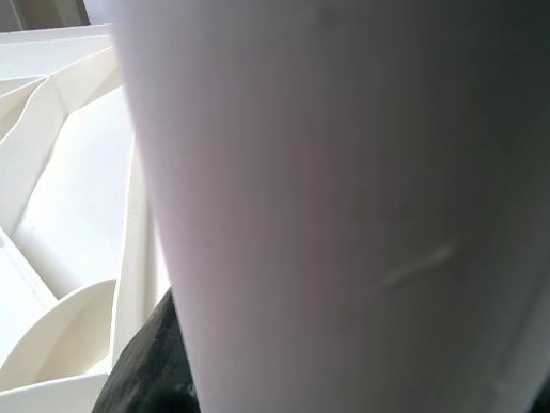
Question: depth of the surface at [335, 21]
I need it in millimeters.
Answer: 39 mm.

Question: If I'm looking through this camera, how far away is the surface at [341, 247]? I need it in millimeters.
Answer: 47 mm.

Question: For this image, determine the depth of the surface at [460, 228]. I need it in millimeters.
Answer: 45 mm.

Question: Calculate the distance from the surface at [341, 247] to the surface at [335, 21]. I need it in millimeters.
Answer: 22 mm.

Question: Estimate the camera's range to the surface at [373, 160]. I need it in millimeters.
Answer: 42 mm.

Question: So how far away from us is the surface at [540, 173] in this picture? I need it in millimeters.
Answer: 44 mm.

Question: At what distance from the camera does the surface at [407, 279] appear? I need it in millimeters.
Answer: 47 mm.

Question: What depth would a depth sensor at the camera report for the surface at [507, 143]? I need it in millimeters.
Answer: 42 mm.

